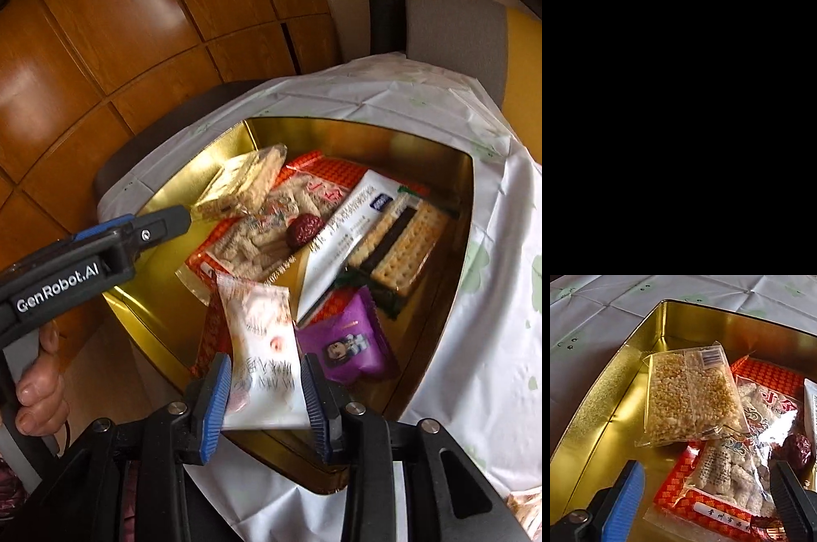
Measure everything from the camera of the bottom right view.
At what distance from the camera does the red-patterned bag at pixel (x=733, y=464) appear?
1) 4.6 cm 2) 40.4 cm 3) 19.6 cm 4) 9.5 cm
3) 19.6 cm

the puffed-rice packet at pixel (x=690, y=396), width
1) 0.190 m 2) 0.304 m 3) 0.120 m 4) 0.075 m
4) 0.075 m

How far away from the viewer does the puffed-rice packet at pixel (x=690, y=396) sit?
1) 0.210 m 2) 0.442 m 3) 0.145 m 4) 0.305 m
1) 0.210 m

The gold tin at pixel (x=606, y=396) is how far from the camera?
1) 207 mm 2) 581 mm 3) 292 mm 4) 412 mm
1) 207 mm

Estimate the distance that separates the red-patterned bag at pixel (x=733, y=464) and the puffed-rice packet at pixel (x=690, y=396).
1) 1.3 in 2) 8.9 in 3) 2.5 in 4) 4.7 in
3) 2.5 in

